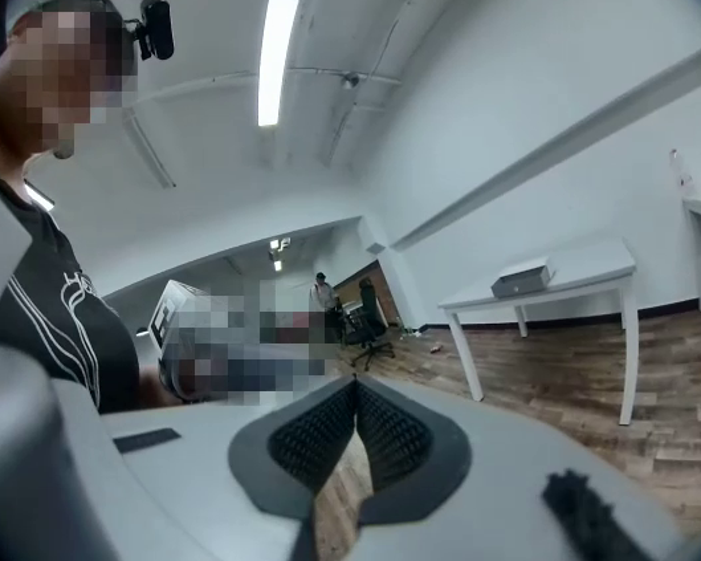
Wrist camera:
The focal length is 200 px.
### Is the spot at pixel (473, 385) less than 8 ft away from where the picture was taken? Write 1 for yes and 0 for no.
1

### Report the point-to-point distance between the spot at pixel (206, 236) and the spot at pixel (473, 385).
10.4 ft

### Identify whichever of the spot at pixel (480, 352) and the spot at pixel (341, 280) lies farther from the camera.
the spot at pixel (341, 280)

### What is the distance between the spot at pixel (480, 352) and the spot at pixel (538, 324), measured point to point?
2.1 ft

### What's the depth to the spot at pixel (439, 297)?
8.4 ft

### Pick the farther one: the spot at pixel (538, 324) or the spot at pixel (206, 236).
the spot at pixel (206, 236)

